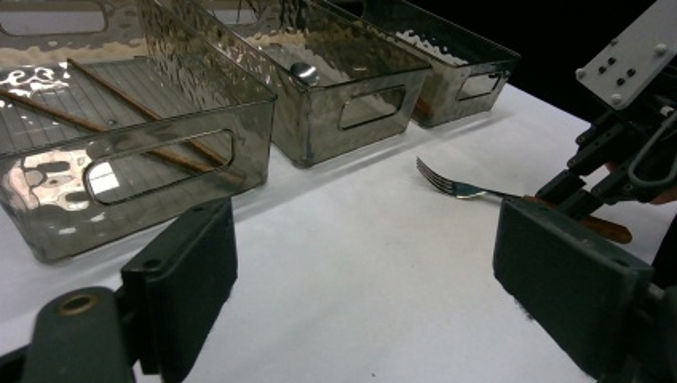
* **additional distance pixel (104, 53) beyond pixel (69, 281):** 183 mm
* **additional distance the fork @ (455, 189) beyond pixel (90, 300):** 253 mm
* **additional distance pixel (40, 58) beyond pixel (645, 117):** 87 mm
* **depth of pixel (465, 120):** 441 mm
